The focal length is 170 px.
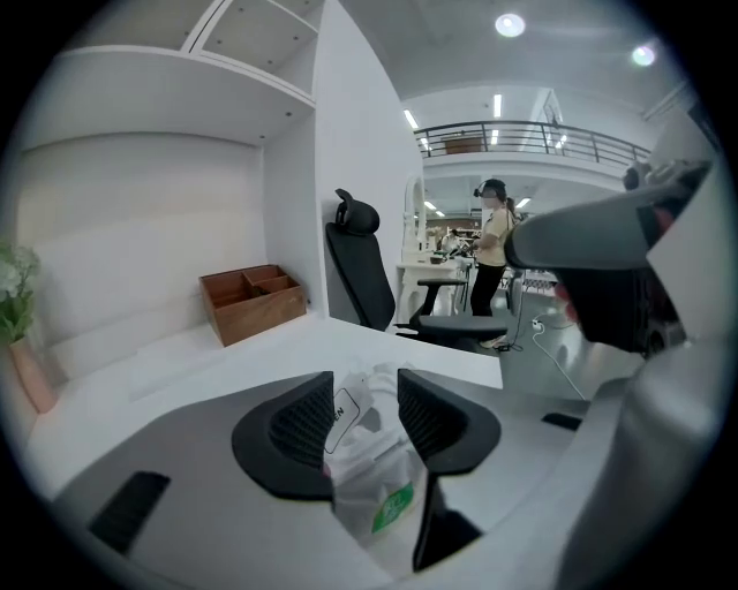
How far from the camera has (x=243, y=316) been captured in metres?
0.278

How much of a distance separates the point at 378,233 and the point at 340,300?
1.700 feet

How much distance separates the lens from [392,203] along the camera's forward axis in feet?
3.927

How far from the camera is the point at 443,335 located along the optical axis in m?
0.421

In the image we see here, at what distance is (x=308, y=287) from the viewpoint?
41.6 cm

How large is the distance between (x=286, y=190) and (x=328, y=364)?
0.413m

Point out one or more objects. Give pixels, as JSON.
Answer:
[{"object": "person", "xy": [492, 248]}, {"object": "pack", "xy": [374, 490]}]

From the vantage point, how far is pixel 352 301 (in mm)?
584

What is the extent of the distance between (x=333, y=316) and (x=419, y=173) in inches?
74.99

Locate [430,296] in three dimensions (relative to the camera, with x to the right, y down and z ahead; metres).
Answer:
(0.366, 0.032, 0.973)

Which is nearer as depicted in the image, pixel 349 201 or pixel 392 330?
pixel 349 201

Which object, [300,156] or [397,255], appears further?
[397,255]

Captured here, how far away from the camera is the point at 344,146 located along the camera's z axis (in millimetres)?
685

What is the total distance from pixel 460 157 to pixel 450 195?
0.882 metres

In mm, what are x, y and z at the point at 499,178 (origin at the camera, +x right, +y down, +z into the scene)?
(2637, -2264, 2598)

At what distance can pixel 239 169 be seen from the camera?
35.8 centimetres

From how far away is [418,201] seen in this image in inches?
68.78

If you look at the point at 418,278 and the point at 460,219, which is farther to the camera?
the point at 460,219
